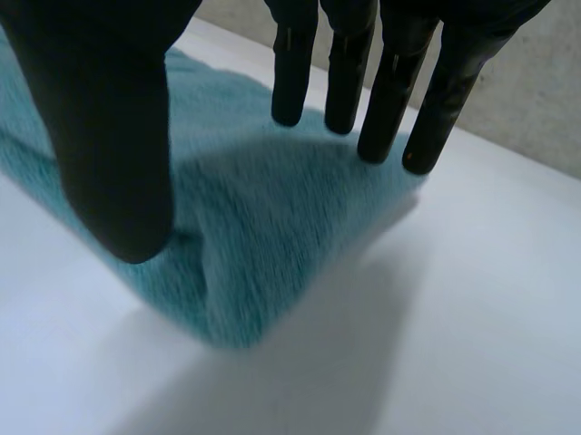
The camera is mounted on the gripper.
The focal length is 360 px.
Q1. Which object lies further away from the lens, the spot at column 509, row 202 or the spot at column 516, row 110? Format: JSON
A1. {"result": "spot at column 516, row 110"}

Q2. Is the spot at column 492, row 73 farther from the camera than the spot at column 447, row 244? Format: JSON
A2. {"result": true}

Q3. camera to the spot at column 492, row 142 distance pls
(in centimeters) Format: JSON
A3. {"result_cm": 54.9}

